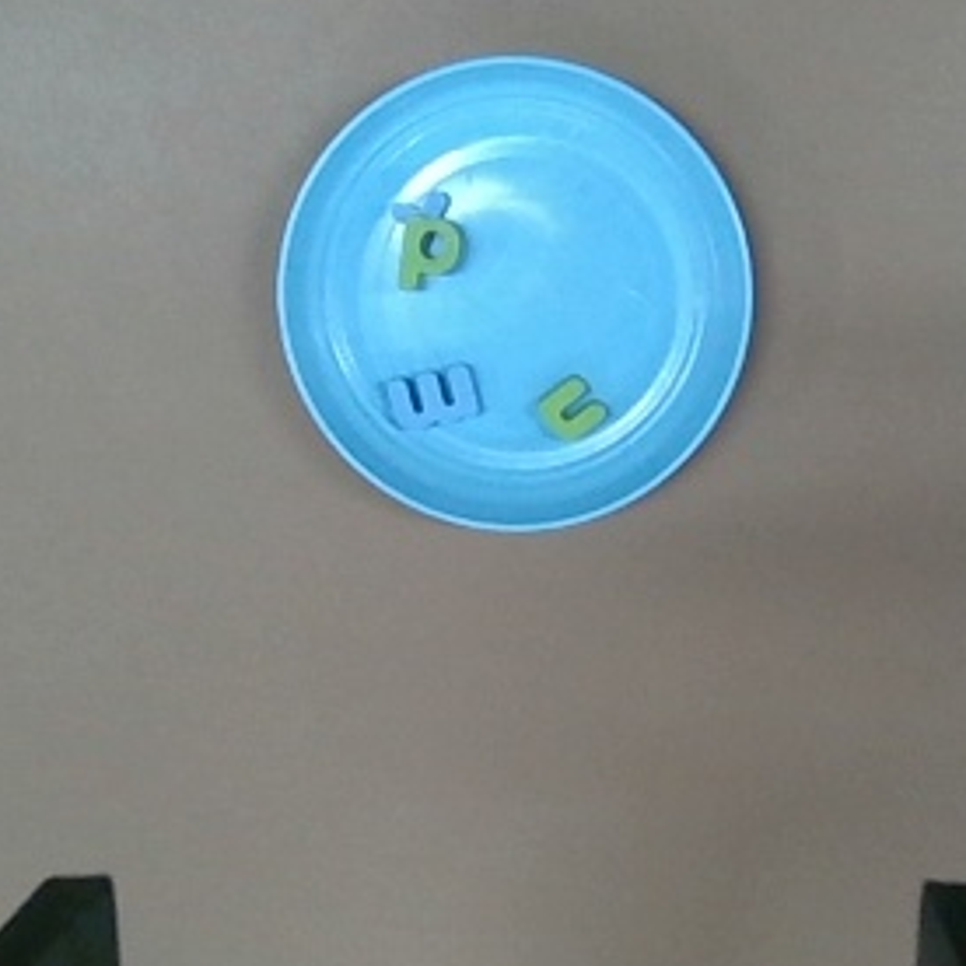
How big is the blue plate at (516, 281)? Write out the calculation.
Real size: about 20.0 cm
Edge pixels: (514, 57), (514, 530)
Size in pixels = 530 - 57 = 473 px
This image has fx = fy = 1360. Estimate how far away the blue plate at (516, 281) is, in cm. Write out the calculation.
Depth = focal length * real size / size in pixels = 1360 * 20.0 / 473 = 57.5 cm
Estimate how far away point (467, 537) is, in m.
0.62
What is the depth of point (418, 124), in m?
0.57
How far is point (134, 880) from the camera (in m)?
0.64
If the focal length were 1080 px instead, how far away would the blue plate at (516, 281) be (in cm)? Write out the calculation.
Depth = focal length * real size / size in pixels = 1080 * 20.0 / 473 = 45.7 cm
